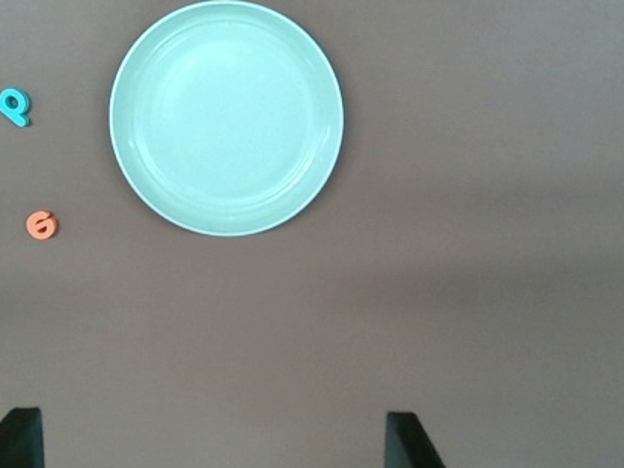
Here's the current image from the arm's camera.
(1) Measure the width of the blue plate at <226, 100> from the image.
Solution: 20 centimetres
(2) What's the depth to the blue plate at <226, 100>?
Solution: 51 centimetres
